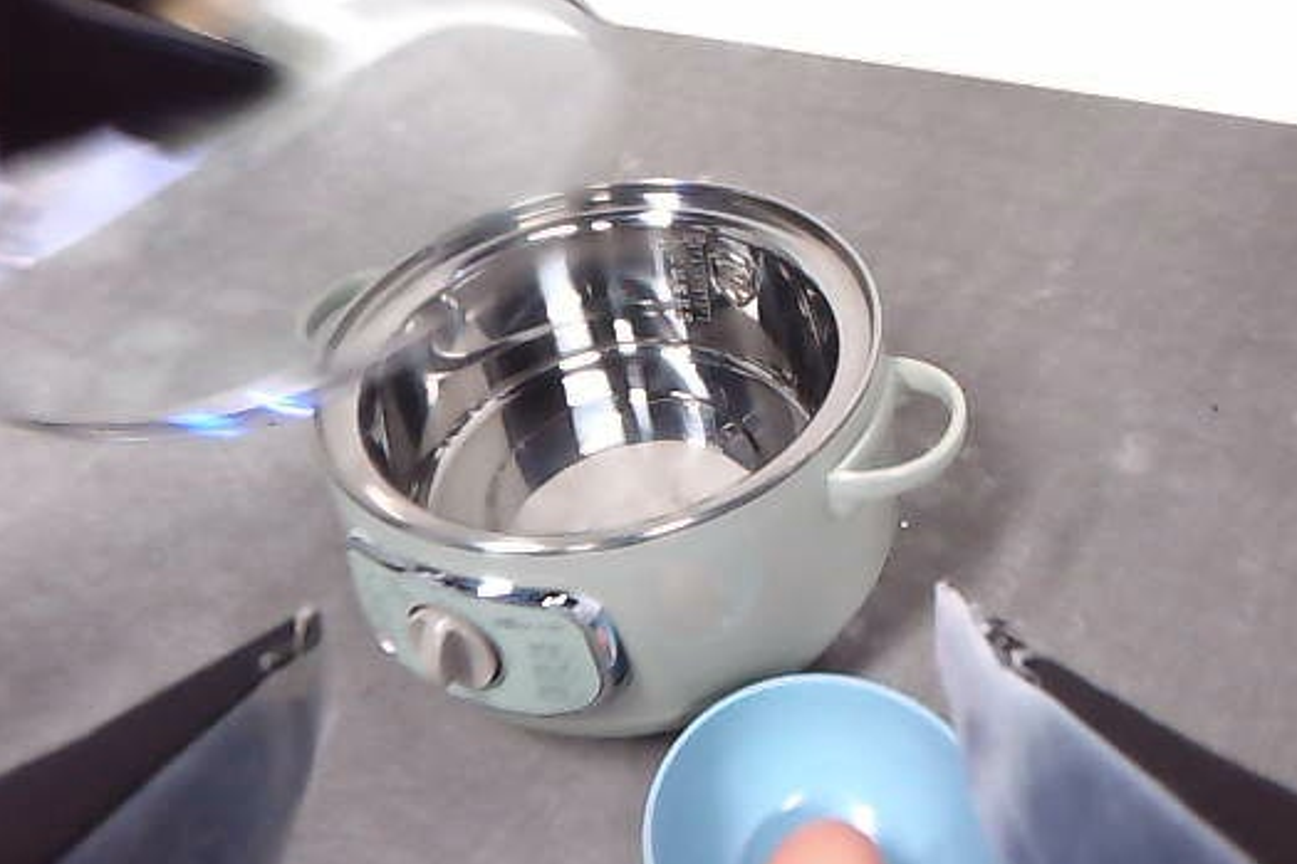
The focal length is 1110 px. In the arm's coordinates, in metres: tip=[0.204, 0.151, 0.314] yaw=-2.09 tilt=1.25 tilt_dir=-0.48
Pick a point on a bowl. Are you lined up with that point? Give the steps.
Bowl: at (753, 763)
Going straight down, the gripper lands: below the image
Gap right in the image ≈ 0.014 m
Gap up in the image ≈ 0.154 m
Image right, in the arm's axes = (cos(yaw), sin(yaw)) = (cos(-2.09), sin(-2.09)) = (-0.496, -0.868)
Image up, in the arm's axes = (-sin(yaw), cos(yaw)) = (0.868, -0.496)
Move = gap right × image right + gap up × image up = 0.014 × (-0.496, -0.868) + 0.154 × (0.868, -0.496) = (0.127, -0.089) m
Target = tip + move = (0.204, 0.151) + (0.127, -0.089) = (0.331, 0.062) m
Length of the move = √(0.127² + (-0.089)²) = 0.155 m
Lined up (within 0.02 m)? 0.155 ≥ 0.02, so no
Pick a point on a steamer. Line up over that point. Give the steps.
Steamer: at (624, 456)
Going straight down, the gripper lands: below the image
Gap right in the image ≈ -0.038 m
Gap up in the image ≈ 0.338 m
Image right, in the arm's axes = (cos(yaw), sin(yaw)) = (cos(-2.09), sin(-2.09)) = (-0.496, -0.868)
Image up, in the arm's axes = (-sin(yaw), cos(yaw)) = (0.868, -0.496)
Move = gap right × image right + gap up × image up = -0.038 × (-0.496, -0.868) + 0.338 × (0.868, -0.496) = (0.312, -0.135) m
Target = tip + move = (0.204, 0.151) + (0.312, -0.135) = (0.516, 0.016) m
Length of the move = √(0.312² + (-0.135)²) = 0.340 m
Lined up before the move (within 0.02 m)? 0.340 ≥ 0.02, so no
